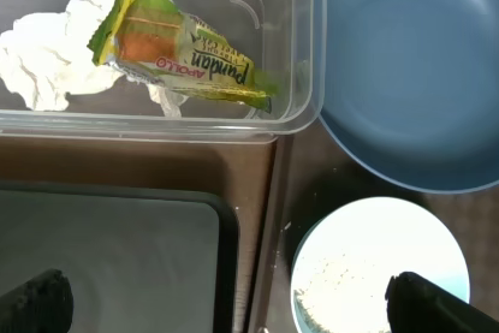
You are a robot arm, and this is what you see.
The remaining forward travel before the fingers are even with the dark-blue bowl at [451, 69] is 0.242 meters.
Relative to the gripper, the dark-blue bowl is on the right.
